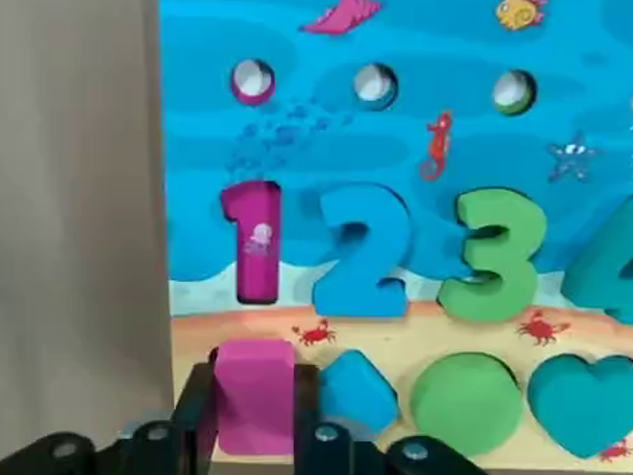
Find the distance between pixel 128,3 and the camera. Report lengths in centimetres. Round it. 13 cm.
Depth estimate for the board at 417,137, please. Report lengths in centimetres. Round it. 14 cm.
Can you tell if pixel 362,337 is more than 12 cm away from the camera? Yes.
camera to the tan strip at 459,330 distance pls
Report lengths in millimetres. 163 mm.
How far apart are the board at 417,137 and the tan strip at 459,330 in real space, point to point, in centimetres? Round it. 6 cm.
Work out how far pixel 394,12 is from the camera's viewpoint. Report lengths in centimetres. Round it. 13 cm.
